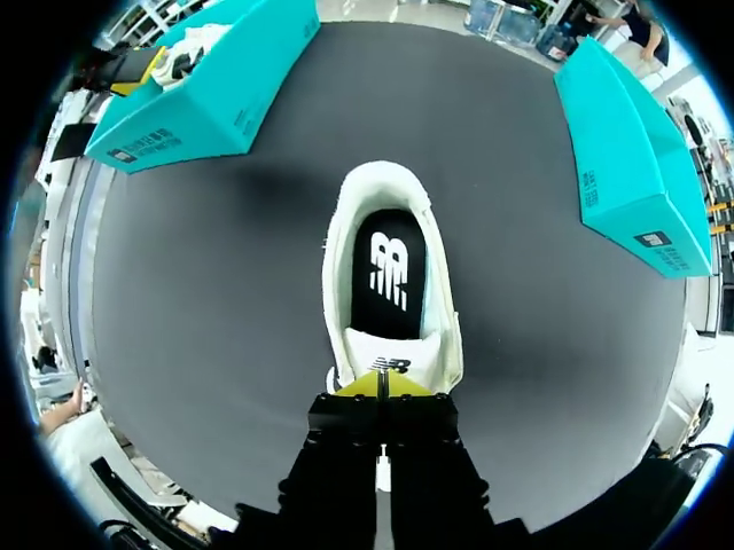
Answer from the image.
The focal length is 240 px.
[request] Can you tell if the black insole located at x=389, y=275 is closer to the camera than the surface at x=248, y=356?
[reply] Yes
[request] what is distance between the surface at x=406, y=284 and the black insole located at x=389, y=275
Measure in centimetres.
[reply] 1.5
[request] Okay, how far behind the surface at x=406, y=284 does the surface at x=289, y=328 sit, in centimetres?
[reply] 4.2
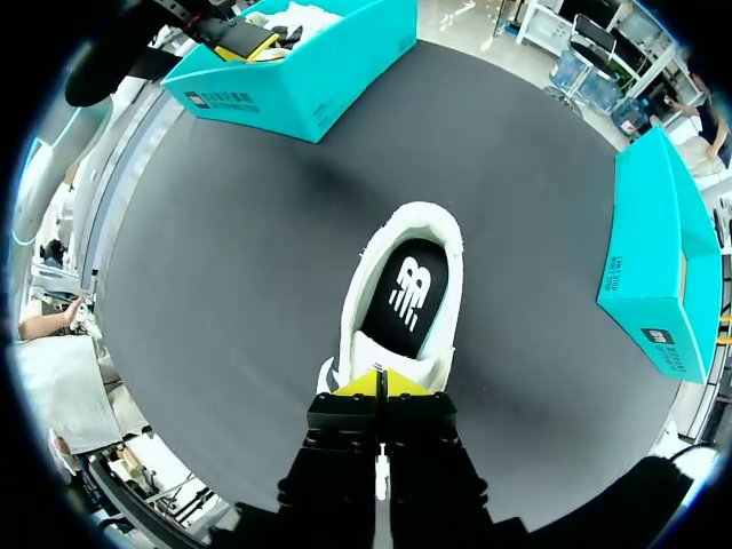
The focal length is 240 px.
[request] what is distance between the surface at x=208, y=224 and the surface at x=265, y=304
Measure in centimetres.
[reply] 15.8
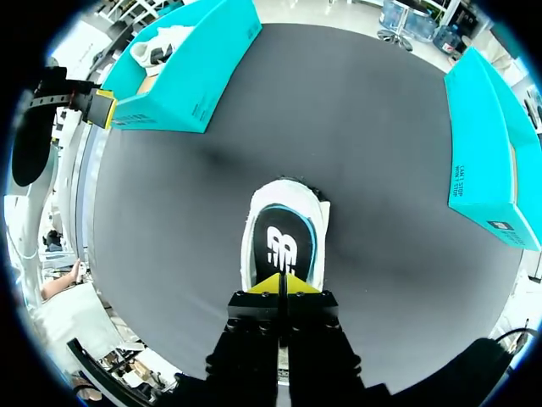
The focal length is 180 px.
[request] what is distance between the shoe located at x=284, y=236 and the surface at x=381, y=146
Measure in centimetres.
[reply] 19.3
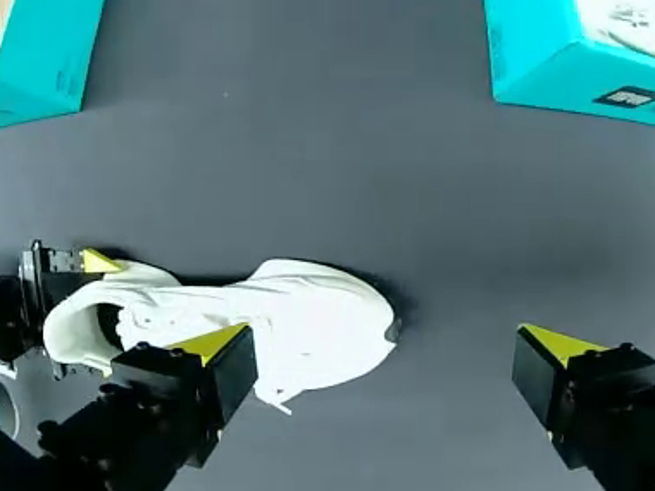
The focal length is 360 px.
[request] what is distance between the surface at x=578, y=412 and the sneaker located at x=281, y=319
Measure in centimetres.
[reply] 20.2
